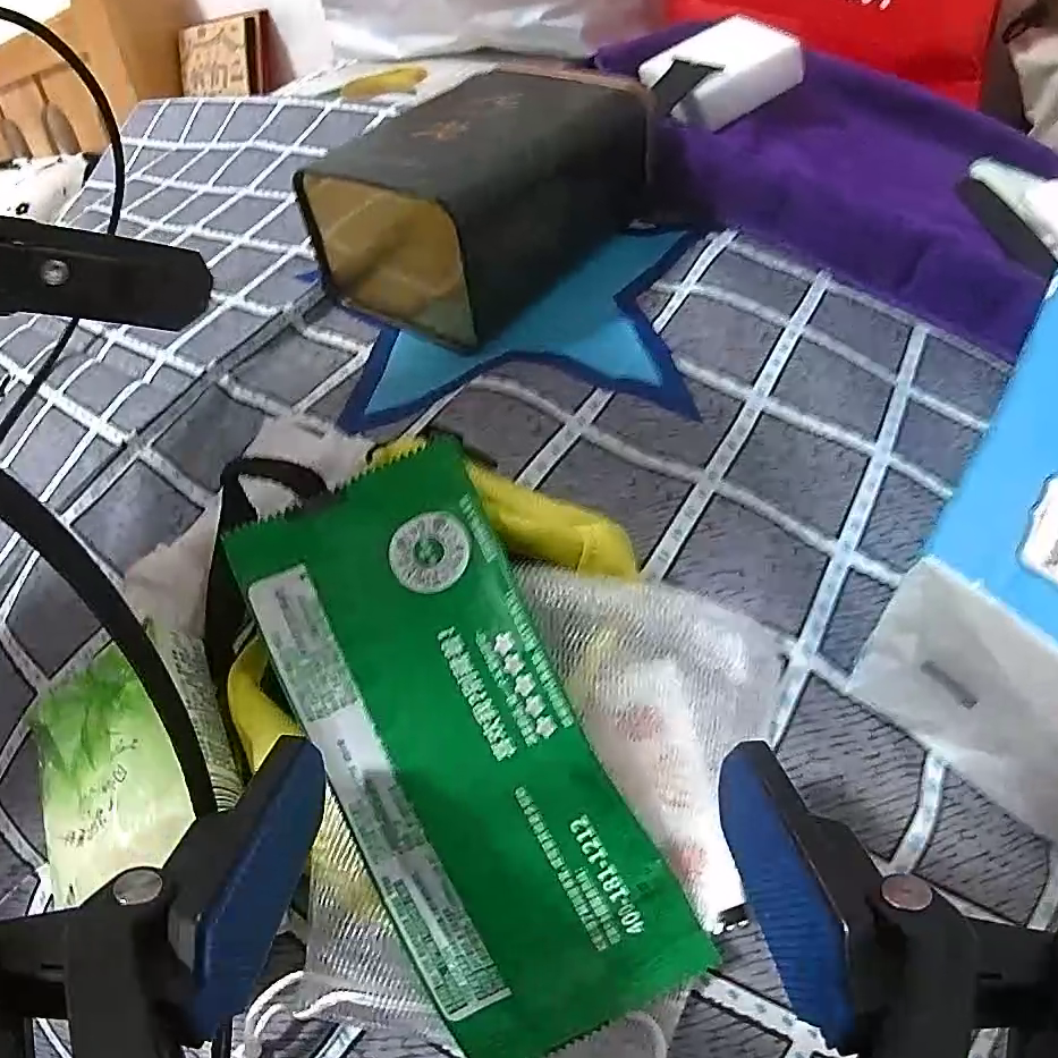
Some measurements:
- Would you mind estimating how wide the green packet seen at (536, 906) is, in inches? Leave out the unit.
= 1.9
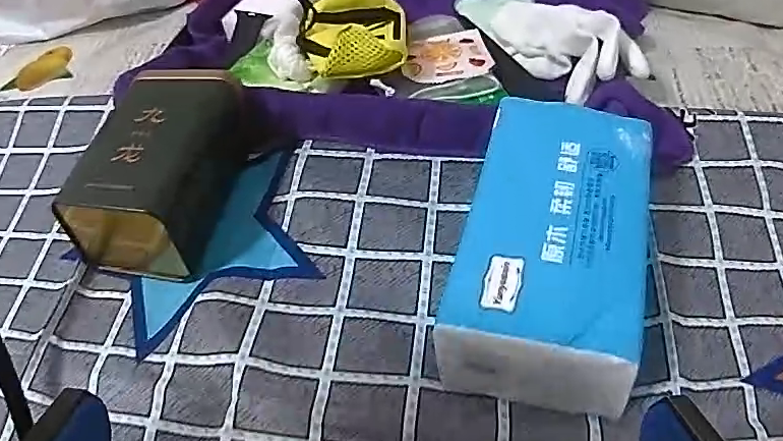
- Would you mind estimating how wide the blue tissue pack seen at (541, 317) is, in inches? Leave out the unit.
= 3.4
